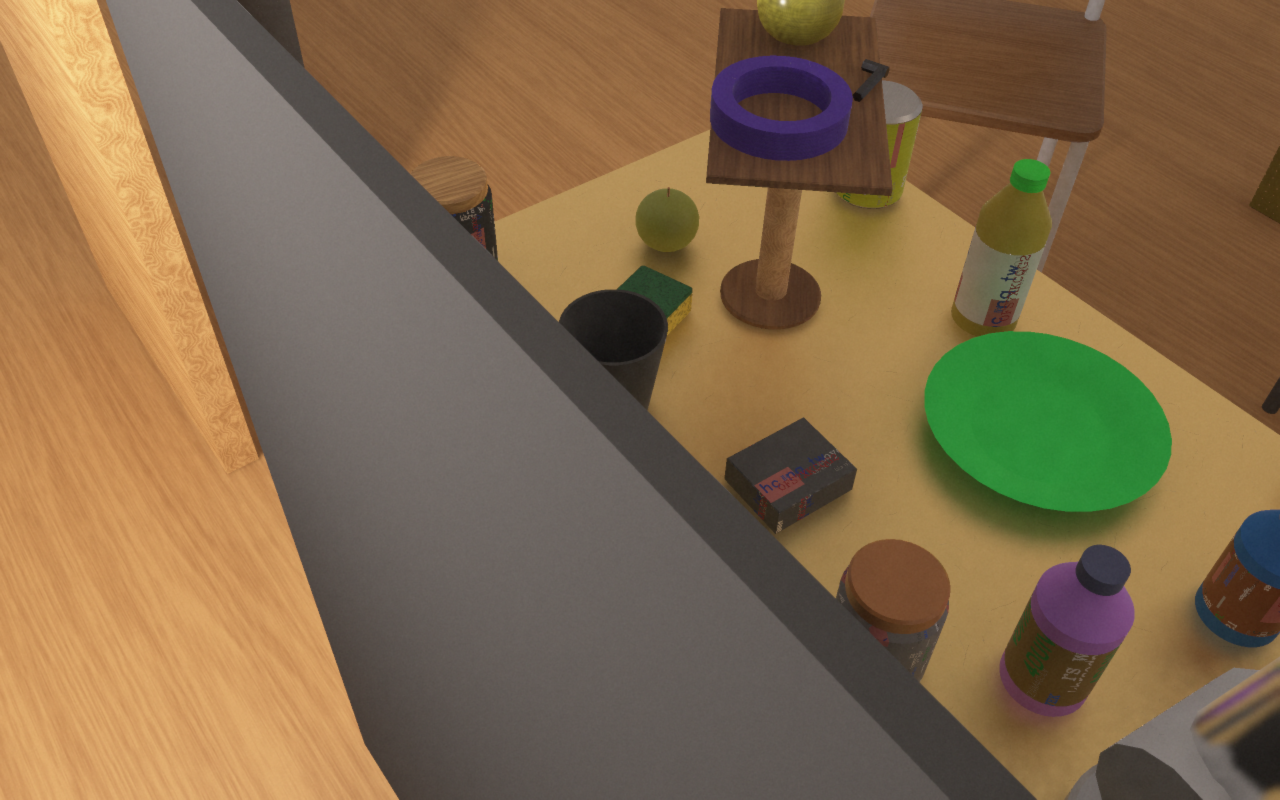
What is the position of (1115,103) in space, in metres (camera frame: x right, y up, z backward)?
(1.178, 0.734, -2.831)

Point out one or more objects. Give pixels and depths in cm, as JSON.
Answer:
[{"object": "cup", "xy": [621, 336], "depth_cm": 98.1}, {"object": "plate", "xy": [1048, 421], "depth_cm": 98.1}]

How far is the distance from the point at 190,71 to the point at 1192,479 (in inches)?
32.13

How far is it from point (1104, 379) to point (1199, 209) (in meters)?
1.81

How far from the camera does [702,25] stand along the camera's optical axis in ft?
10.01

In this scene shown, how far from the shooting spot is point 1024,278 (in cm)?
100.5

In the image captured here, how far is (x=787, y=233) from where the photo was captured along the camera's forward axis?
39.96 inches

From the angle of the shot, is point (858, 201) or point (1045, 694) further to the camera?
point (858, 201)

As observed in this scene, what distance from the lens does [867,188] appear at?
0.84 meters

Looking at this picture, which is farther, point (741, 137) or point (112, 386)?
point (112, 386)

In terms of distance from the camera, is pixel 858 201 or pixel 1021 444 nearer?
pixel 1021 444

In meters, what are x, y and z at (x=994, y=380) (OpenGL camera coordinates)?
(0.313, 0.017, -1.010)

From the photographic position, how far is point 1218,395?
1011mm

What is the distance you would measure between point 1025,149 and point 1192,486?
192.5cm

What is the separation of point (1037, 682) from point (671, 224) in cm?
53.3

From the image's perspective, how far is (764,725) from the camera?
40.9 cm

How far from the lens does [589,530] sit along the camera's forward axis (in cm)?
47.0

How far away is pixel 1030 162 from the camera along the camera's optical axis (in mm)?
960
